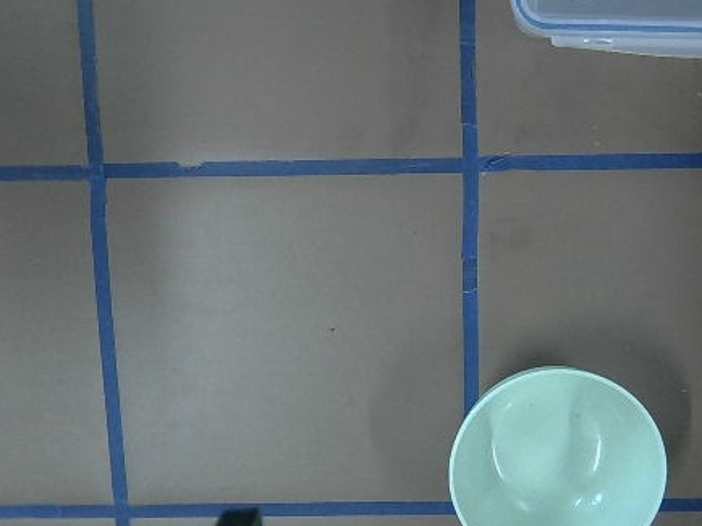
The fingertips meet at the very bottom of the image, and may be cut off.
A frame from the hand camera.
- whats the distance to the green bowl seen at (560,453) from the gripper fingers
[A] 0.614 m [B] 0.373 m [C] 1.665 m [D] 1.012 m
- B
